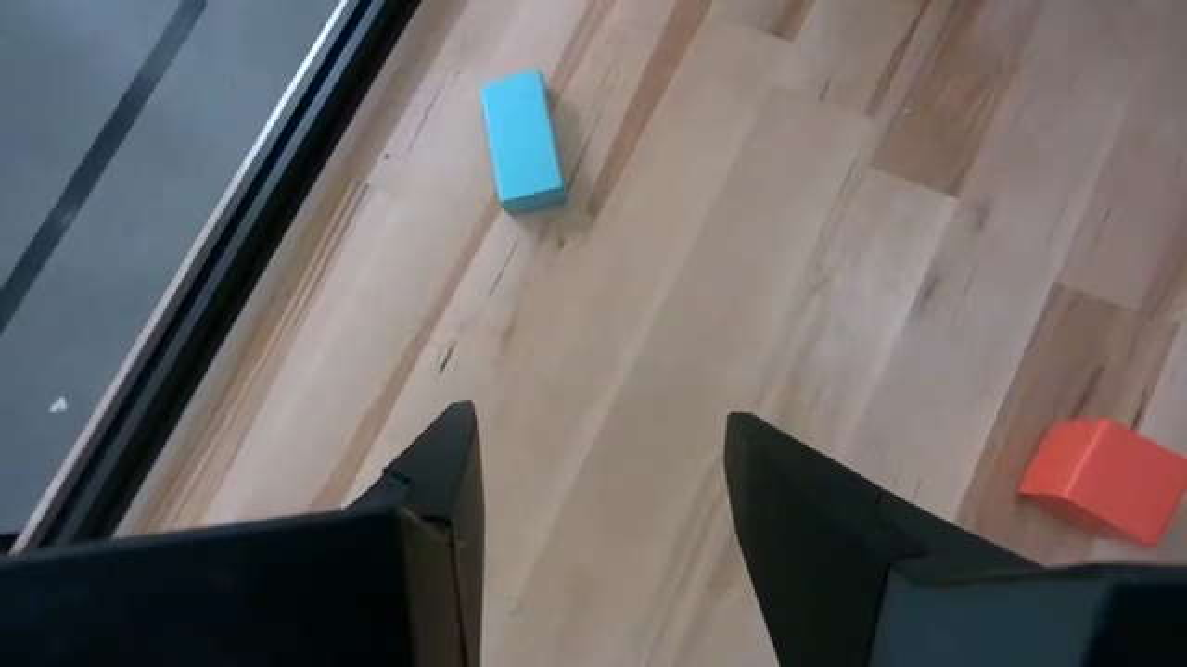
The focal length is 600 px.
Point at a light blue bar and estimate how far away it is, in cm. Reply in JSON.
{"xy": [522, 138], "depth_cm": 26.4}
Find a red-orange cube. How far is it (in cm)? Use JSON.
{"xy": [1104, 475], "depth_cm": 18.7}
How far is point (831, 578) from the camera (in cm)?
6.7
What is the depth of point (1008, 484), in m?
0.216
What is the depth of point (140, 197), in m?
1.413
